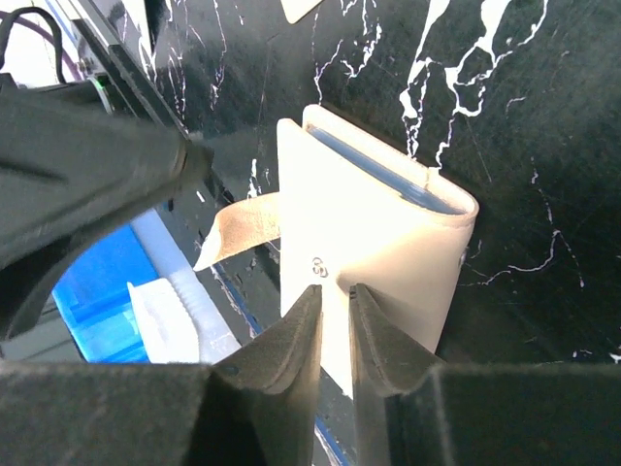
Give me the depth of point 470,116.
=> I'd say 4.0 inches.
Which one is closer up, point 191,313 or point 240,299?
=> Point 240,299 is closest.
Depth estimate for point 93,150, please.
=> Close to 4.9 inches.
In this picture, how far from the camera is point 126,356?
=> It's about 25.3 inches away.
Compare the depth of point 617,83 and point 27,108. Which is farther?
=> Point 27,108 lies farther out.
